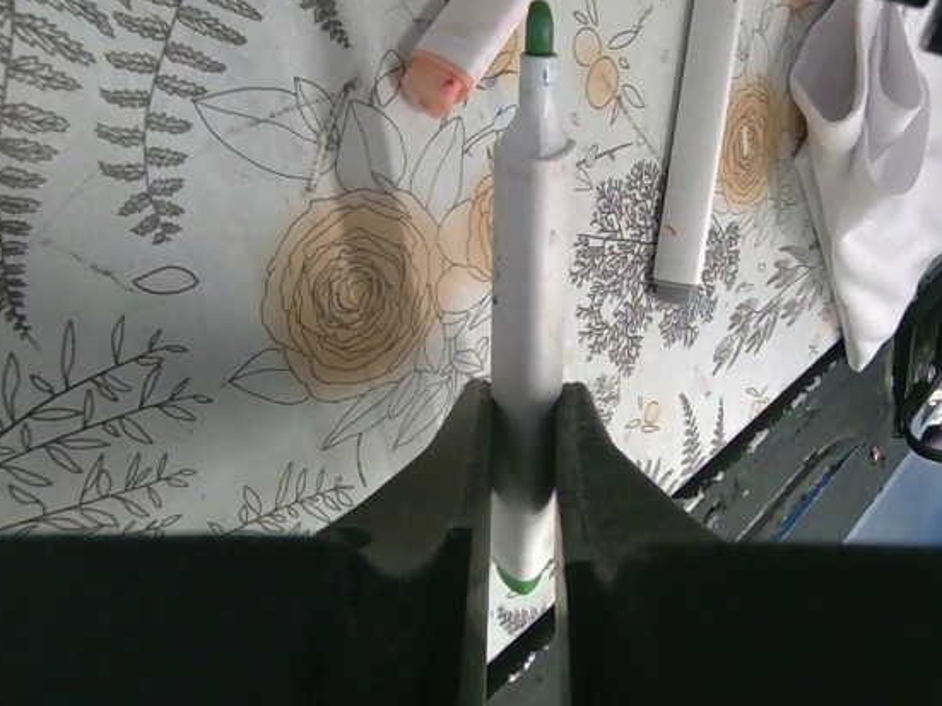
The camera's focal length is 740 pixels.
Would the small pink cap go between two walls 0.9 in apart?
=> Yes
